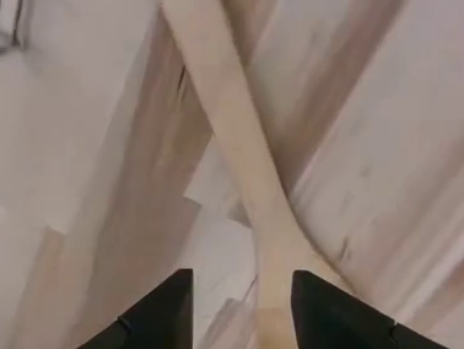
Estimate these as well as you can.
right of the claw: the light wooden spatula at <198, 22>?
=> Nope.
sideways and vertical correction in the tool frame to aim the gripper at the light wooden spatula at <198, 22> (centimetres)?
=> left by 1.3; up by 7.8
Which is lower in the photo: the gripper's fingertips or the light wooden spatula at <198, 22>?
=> The gripper's fingertips.
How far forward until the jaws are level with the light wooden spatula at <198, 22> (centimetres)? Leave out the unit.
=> 8.9
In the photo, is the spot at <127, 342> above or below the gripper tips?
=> Below.
